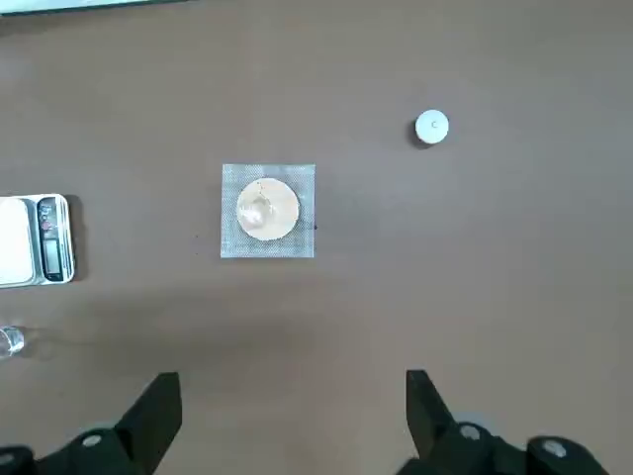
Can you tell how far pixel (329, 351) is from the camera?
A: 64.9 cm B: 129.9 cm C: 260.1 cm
A
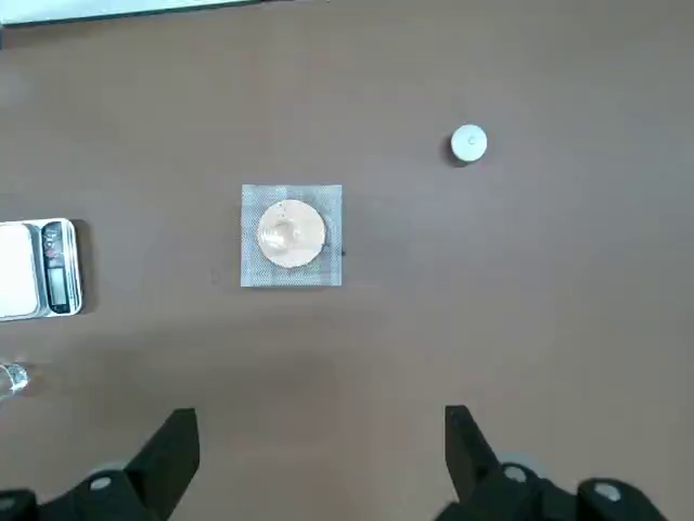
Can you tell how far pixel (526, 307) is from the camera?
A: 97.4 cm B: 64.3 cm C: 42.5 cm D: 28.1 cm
B
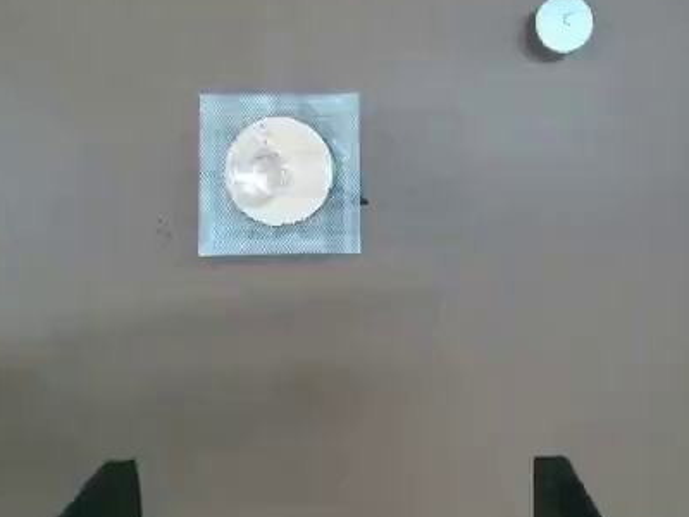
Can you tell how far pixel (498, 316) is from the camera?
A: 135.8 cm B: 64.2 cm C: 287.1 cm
B
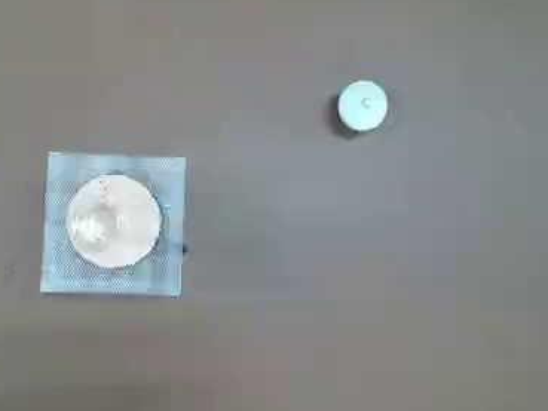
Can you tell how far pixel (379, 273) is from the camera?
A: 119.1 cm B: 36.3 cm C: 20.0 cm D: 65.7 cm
D
